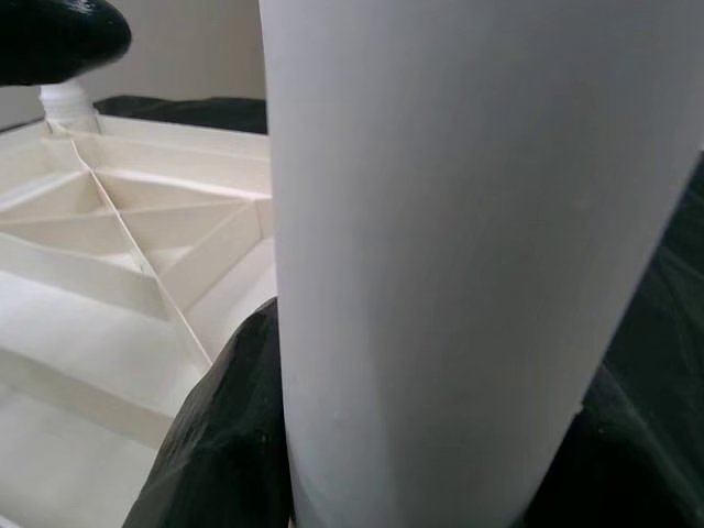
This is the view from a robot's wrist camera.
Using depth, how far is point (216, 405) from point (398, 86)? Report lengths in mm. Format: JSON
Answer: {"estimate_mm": 45}
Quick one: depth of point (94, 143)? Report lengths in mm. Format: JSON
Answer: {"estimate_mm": 424}
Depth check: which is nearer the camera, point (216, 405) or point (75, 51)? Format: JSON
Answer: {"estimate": "point (216, 405)"}
